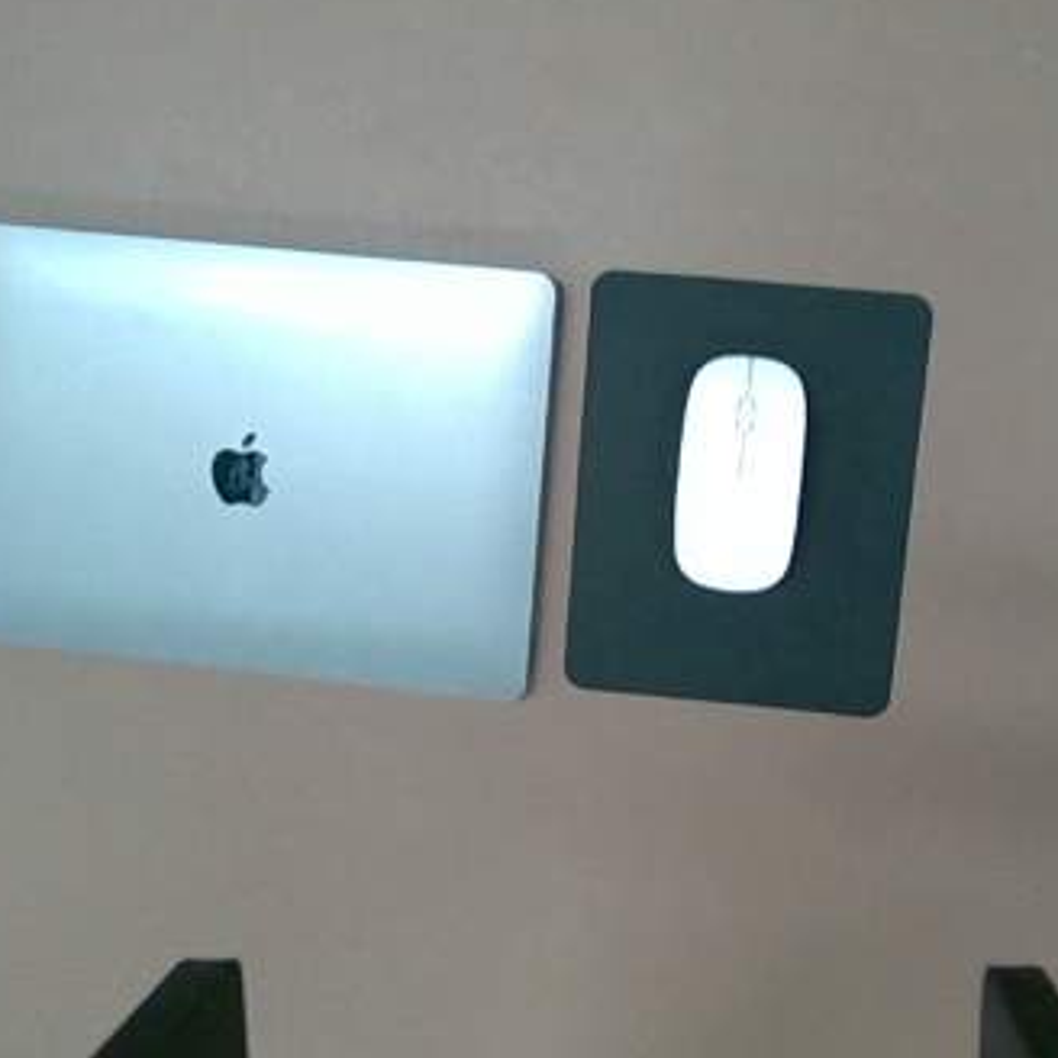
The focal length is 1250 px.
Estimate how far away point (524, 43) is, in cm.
58.8
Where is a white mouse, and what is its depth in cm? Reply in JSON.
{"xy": [749, 414], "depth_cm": 59.6}
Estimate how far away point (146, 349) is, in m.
0.61
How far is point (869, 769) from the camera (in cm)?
63.3
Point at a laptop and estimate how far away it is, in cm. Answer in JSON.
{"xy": [233, 456], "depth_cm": 61.7}
